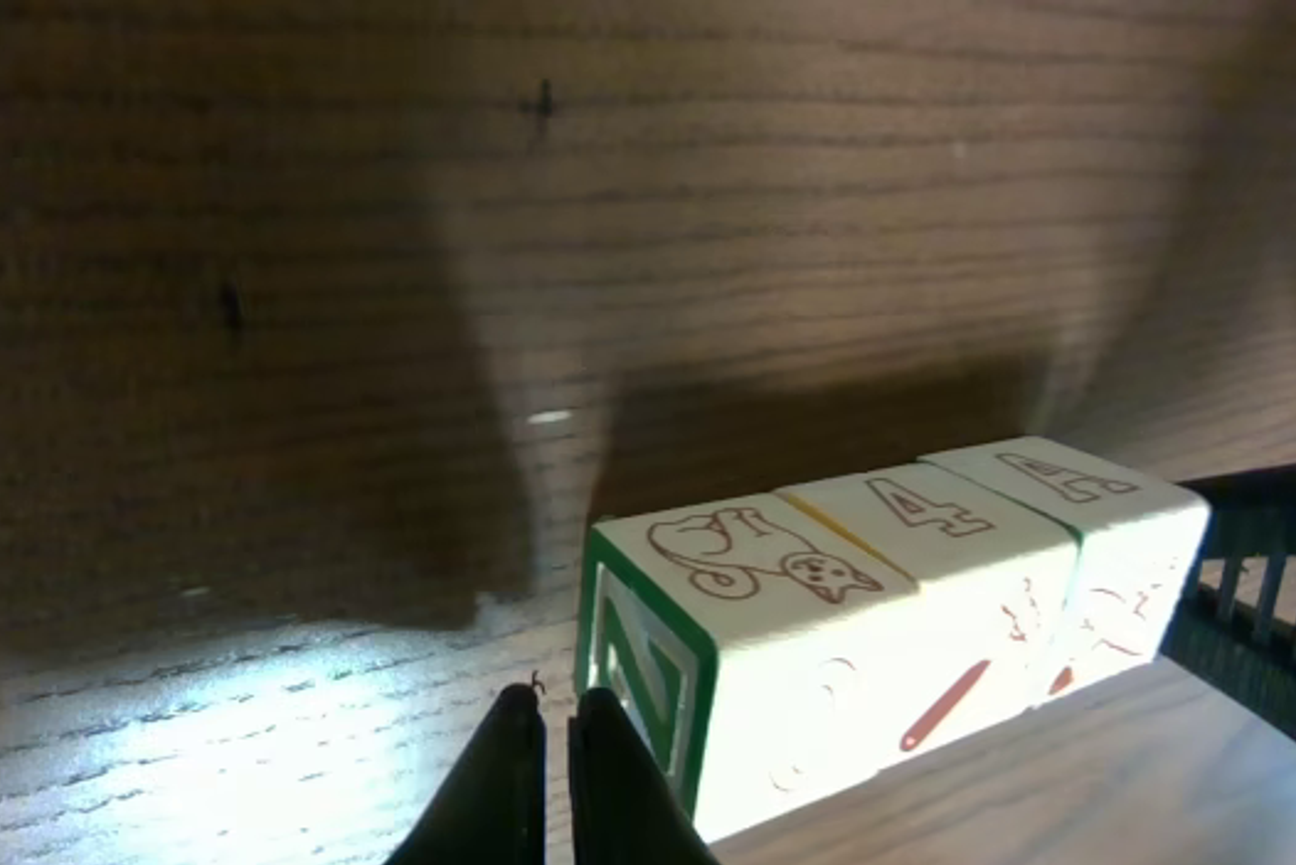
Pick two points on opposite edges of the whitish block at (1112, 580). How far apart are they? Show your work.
Real size ≈ 3.7 cm
Endpoints: (1045, 439), (1150, 659)
Size in the image = √((1150 - 1045)² + (659 - 439)²) = 244 px
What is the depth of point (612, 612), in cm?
10.1
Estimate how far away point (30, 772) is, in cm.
8.6
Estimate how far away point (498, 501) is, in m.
0.10
